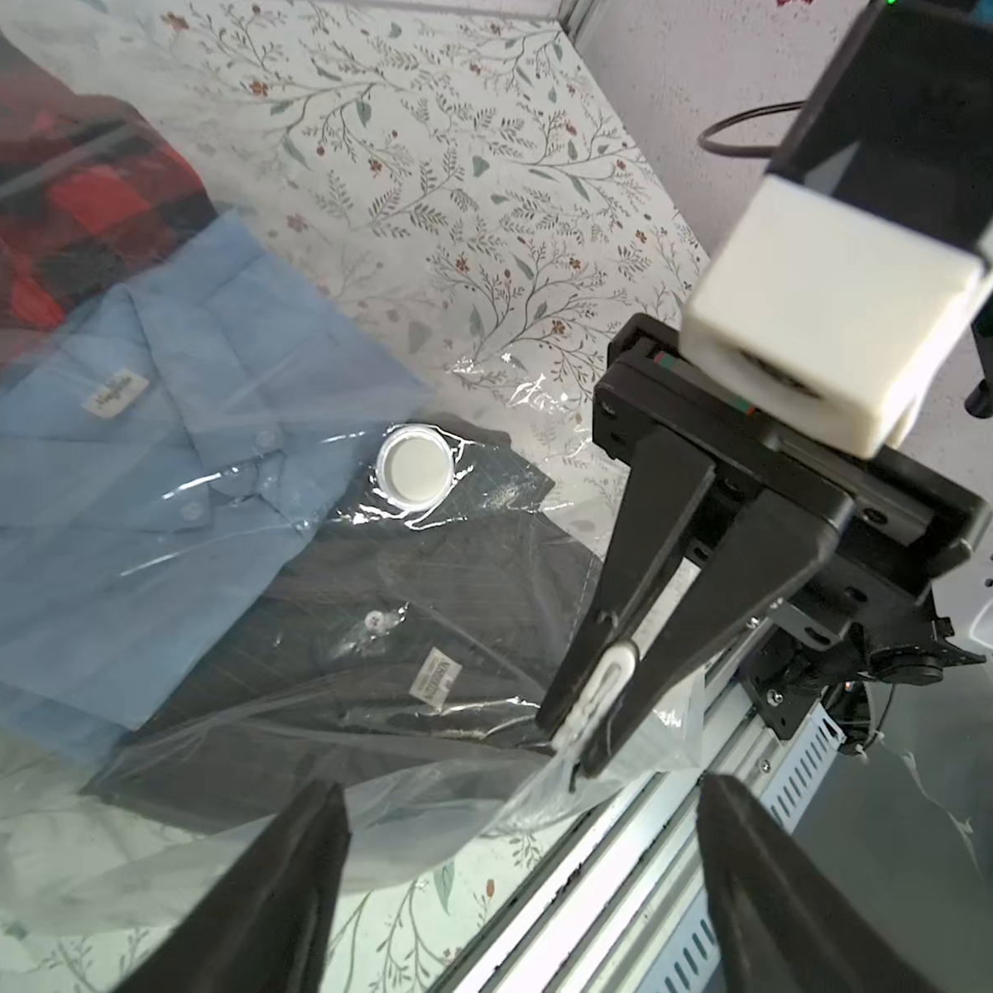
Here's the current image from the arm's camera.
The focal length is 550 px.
Measure how far the white zip clip seen at 611,676 is from the gripper's fingertips.
[1] 0.01 metres [2] 0.05 metres [3] 0.02 metres [4] 0.11 metres
[2] 0.05 metres
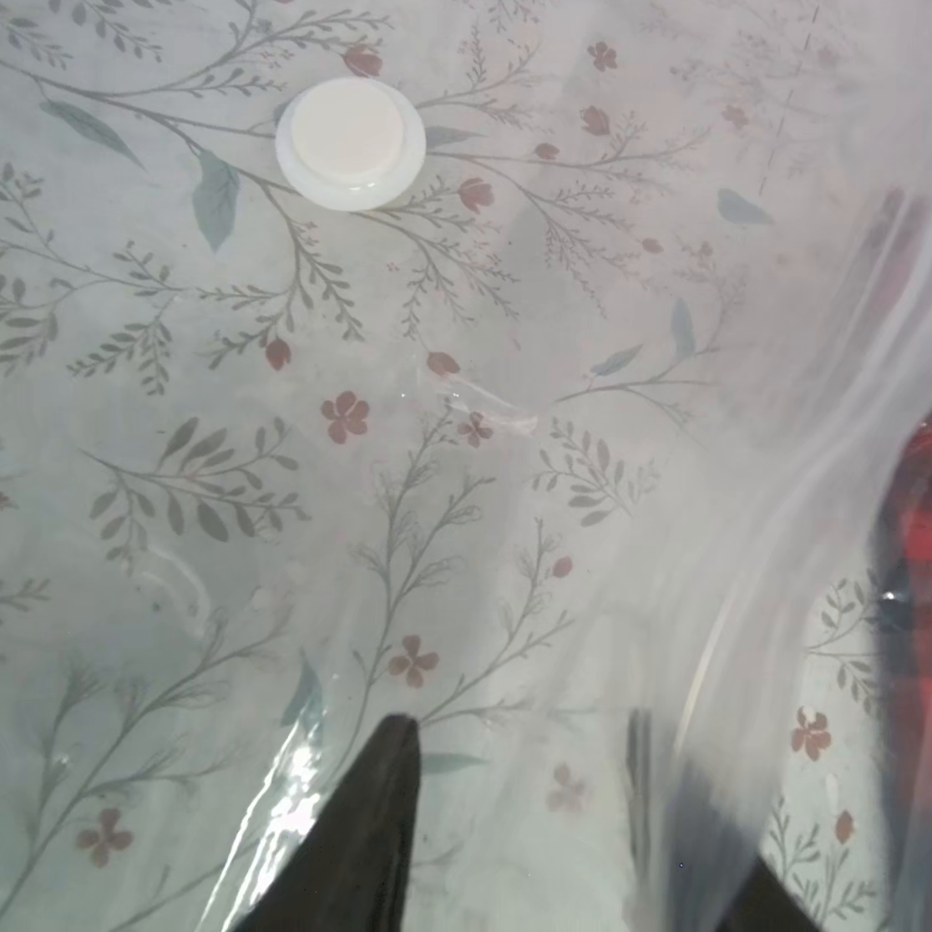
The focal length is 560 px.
Measure how far the valve seen at 350,143 is from the gripper's fingertips.
[1] 0.21 metres [2] 1.85 metres [3] 0.44 metres [4] 0.90 metres
[1] 0.21 metres
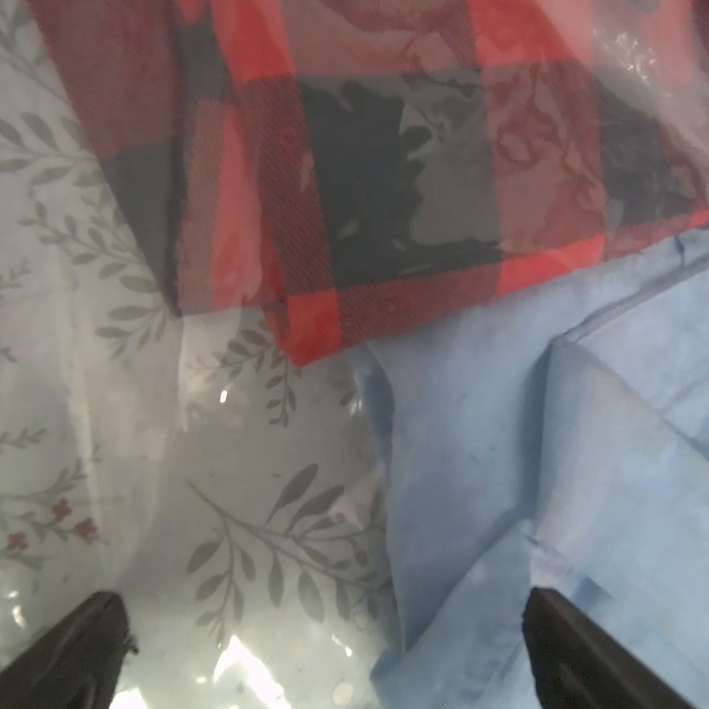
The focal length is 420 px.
Measure how far the red-and-black plaid shirt seen at 414,193 is from the gripper's fingertips.
[1] 0.45 metres [2] 0.09 metres [3] 1.00 metres [4] 0.21 metres
[2] 0.09 metres
